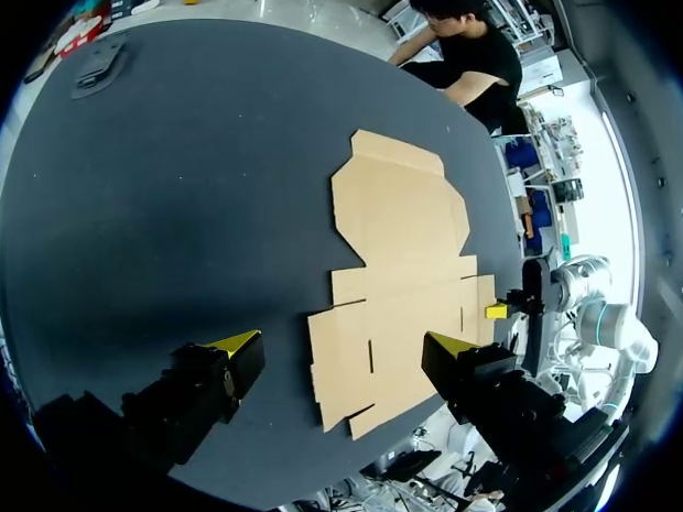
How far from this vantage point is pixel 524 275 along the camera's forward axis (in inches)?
13.92

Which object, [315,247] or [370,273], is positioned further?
[370,273]

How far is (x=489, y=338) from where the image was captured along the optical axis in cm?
42.4

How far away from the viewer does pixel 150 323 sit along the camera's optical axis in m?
0.14

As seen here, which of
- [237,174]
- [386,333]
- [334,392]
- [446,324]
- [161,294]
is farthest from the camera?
[446,324]

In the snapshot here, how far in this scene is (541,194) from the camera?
111.88 inches

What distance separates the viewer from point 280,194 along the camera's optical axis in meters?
0.21

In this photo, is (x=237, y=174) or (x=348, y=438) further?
(x=348, y=438)

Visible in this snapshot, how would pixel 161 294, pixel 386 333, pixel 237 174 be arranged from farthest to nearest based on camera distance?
pixel 386 333 > pixel 237 174 > pixel 161 294

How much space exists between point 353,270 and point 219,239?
5.46 inches

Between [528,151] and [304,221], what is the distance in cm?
450.9

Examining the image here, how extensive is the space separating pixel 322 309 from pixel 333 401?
0.345ft

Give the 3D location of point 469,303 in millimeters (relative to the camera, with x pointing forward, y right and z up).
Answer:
(380, 238, -89)

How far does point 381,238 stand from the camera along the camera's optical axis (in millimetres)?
276

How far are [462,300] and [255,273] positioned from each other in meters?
0.34

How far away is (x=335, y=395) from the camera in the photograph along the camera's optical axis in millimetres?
220

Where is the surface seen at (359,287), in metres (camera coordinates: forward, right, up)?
(0.252, 0.020, -0.035)

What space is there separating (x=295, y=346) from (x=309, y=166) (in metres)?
0.18

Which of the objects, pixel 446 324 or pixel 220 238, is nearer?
pixel 220 238

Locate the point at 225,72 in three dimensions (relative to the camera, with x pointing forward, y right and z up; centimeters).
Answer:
(18.3, -13.8, 21.5)

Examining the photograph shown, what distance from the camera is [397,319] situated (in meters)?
0.28

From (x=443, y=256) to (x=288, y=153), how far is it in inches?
10.67

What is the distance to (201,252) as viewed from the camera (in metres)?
0.17
